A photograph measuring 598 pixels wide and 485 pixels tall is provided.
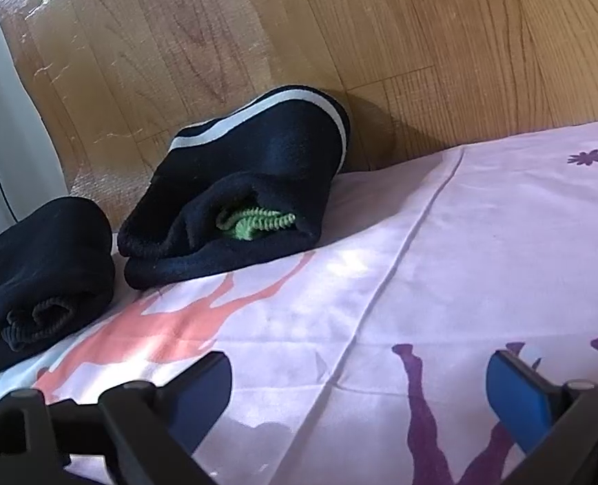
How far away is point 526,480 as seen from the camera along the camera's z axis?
6.1cm

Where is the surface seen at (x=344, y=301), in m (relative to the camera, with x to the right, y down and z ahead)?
(0.025, 0.033, 0.292)

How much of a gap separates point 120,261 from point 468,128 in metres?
0.366

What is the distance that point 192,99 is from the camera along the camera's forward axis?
0.566 meters

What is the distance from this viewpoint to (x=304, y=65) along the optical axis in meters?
0.496

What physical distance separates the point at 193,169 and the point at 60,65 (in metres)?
0.308

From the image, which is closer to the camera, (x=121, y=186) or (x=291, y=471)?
(x=291, y=471)

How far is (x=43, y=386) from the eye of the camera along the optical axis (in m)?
0.342

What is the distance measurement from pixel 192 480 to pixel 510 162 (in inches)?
14.80

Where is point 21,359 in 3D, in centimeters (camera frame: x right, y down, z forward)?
(-24.1, 9.9, 39.6)

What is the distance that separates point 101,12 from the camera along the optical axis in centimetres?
54.6

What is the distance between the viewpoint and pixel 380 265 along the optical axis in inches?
12.35

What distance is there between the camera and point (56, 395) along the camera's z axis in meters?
0.322

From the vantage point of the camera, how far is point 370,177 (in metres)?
0.479

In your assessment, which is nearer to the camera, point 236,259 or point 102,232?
point 236,259

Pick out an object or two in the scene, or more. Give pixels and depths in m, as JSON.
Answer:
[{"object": "wooden board", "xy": [437, 3], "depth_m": 0.415}]

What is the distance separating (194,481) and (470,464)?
0.129m

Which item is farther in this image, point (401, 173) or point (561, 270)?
point (401, 173)
